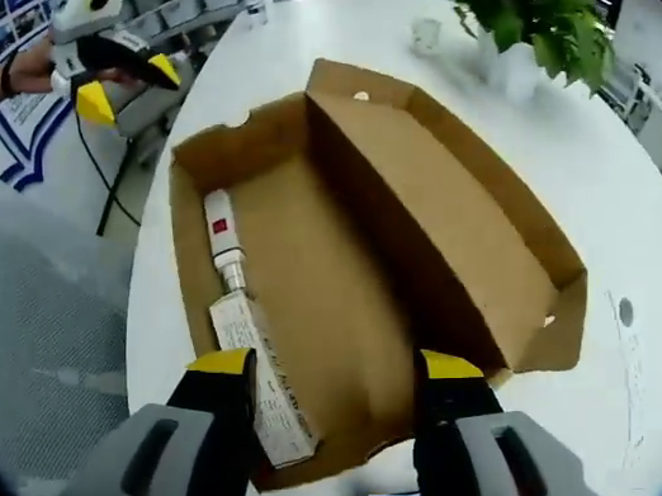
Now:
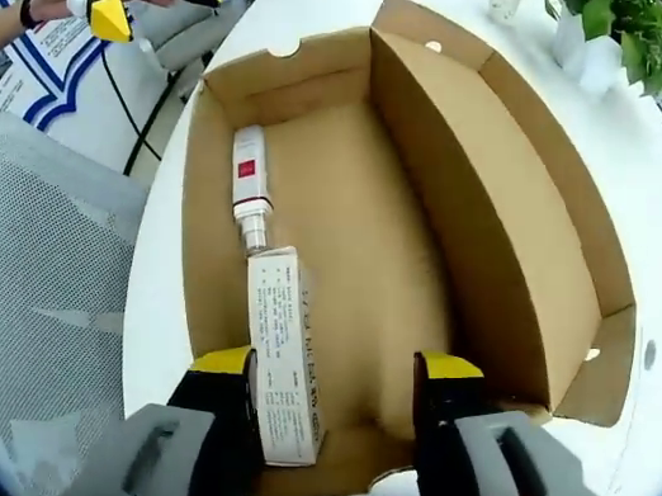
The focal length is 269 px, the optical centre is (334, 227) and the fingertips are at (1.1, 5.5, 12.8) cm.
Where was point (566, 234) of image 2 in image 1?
[507, 233]
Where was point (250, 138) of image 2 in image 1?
[218, 200]
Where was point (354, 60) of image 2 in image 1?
[295, 122]
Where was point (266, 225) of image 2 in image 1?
[243, 270]
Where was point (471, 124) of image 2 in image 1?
[398, 164]
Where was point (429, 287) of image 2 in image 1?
[386, 299]
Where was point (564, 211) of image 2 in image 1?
[502, 214]
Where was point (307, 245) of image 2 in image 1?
[277, 284]
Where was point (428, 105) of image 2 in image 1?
[357, 156]
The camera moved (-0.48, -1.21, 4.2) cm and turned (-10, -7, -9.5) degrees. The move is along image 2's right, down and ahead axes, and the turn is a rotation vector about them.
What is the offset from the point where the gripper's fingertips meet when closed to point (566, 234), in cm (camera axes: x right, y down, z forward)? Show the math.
Same point in image 1: (507, 233)
Lens distortion: too large to triangulate
Depth ≈ 15.0 cm
Right of the camera ≈ 17.8 cm
Down from the camera ≈ 0.5 cm
Offset = (right, down, depth) - fingertips = (17.8, 0.5, 15.0) - (1.1, 5.5, 12.8) = (16.7, -5.0, 2.2) cm
Between the fingers? no
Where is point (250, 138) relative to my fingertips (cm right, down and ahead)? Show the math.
Same point in image 1: (218, 200)
Lens distortion: too large to triangulate
Depth ≈ 22.0 cm
Right of the camera ≈ -7.4 cm
Down from the camera ≈ -7.8 cm
Offset = (right, down, depth) - fingertips = (-7.4, -7.8, 22.0) - (1.1, 5.5, 12.8) = (-8.5, -13.3, 9.2) cm
Between the fingers? no
